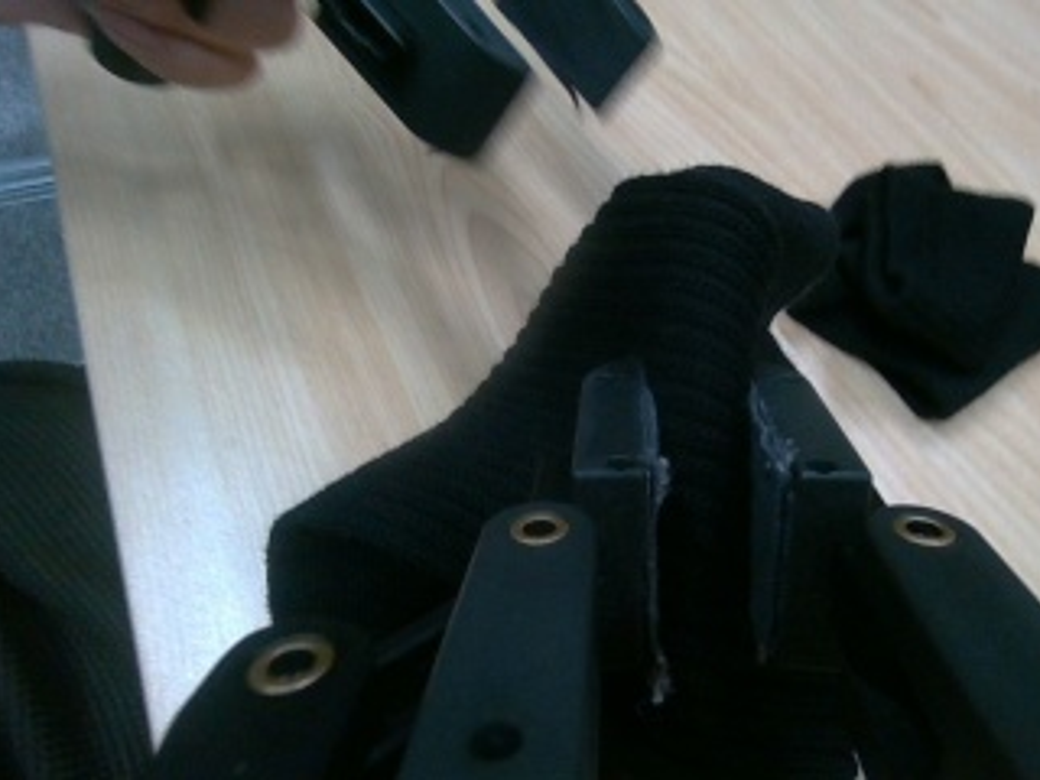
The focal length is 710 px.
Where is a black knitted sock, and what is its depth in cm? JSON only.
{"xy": [934, 303], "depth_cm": 21.3}
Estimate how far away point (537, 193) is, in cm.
26.3
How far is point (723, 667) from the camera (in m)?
0.085
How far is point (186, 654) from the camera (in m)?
0.164
